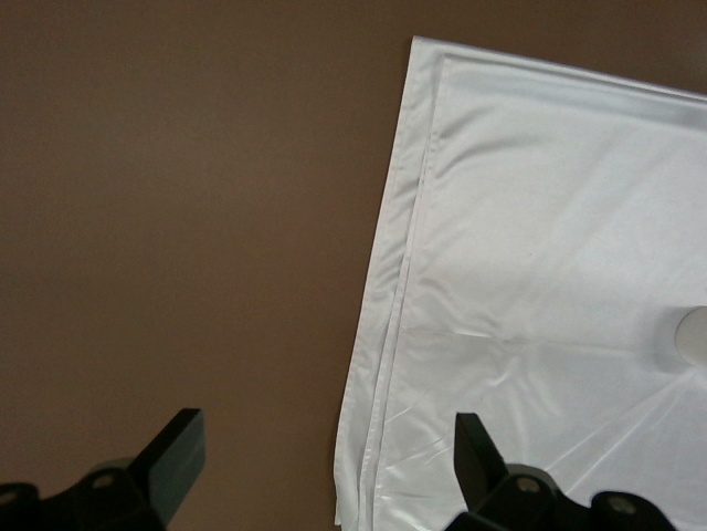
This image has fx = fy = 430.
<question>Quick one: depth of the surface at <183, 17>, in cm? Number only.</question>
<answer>51.8</answer>
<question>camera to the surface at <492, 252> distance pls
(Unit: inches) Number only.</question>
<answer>22.7</answer>
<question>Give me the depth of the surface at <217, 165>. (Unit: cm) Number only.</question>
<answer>54.5</answer>
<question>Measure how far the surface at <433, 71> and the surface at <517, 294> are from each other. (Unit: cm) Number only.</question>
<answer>31.4</answer>
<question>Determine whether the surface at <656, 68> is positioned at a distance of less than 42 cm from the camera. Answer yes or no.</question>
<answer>No.</answer>
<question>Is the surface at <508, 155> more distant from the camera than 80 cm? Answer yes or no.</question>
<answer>No.</answer>
